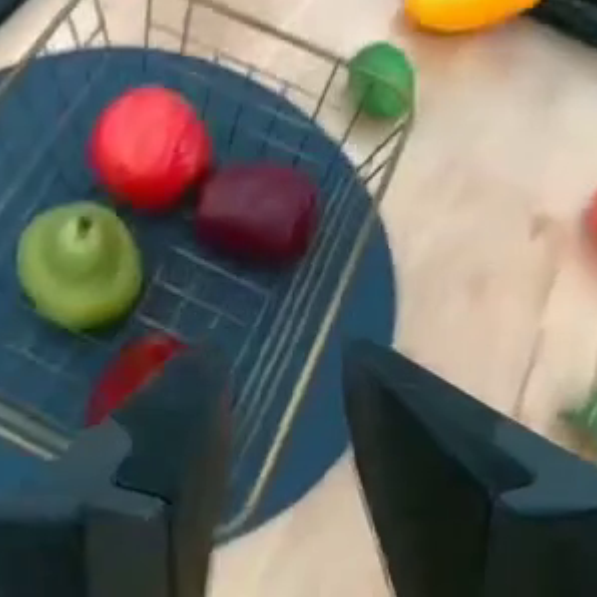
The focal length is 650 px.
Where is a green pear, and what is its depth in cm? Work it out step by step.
Location: (79, 251)
Edge pixels: (59, 206), (99, 326)
Size in pixels = sqrt((99 - 59)**2 + (326 - 206)**2) = 126 px
Physical size ~ 7.7 cm
Distance = focal length * physical size / size in pixels = 650 * 7.7 / 126 = 39.7 cm
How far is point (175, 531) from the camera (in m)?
0.061
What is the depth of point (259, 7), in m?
0.564
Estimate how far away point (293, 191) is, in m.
0.421
